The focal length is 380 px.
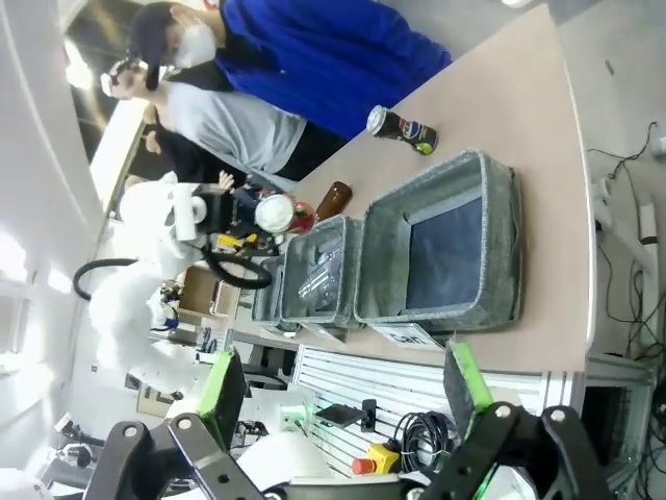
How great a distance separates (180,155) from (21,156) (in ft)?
6.375

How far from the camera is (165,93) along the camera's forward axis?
1248 mm

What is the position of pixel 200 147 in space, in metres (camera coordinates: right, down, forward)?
(-0.515, -0.425, 1.347)

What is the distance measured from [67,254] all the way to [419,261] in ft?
15.303

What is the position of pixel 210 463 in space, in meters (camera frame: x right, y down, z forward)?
(-0.030, 0.050, 0.079)

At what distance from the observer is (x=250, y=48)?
0.863 m

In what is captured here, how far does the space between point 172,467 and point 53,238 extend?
431.1 cm

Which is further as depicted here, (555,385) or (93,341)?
(93,341)

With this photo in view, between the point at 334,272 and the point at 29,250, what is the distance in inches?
131.56

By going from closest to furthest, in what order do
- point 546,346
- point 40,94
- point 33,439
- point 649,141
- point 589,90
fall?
point 546,346, point 649,141, point 589,90, point 40,94, point 33,439

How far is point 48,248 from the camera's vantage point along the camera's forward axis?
10.283ft

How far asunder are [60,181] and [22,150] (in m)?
1.082

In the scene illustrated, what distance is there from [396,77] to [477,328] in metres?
0.699

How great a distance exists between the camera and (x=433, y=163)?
68.8 cm

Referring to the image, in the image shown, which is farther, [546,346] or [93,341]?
[93,341]

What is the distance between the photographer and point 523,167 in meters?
0.483

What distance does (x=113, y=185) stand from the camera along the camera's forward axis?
16.608ft

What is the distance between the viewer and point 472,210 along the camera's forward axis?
54.8 cm

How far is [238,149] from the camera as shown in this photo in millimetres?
1375

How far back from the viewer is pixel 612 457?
2.245 feet

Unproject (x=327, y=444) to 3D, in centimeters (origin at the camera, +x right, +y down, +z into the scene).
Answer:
(-2.0, 54.0, 100.3)

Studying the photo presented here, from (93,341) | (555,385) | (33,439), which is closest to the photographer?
(555,385)

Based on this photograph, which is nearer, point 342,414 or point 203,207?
point 203,207
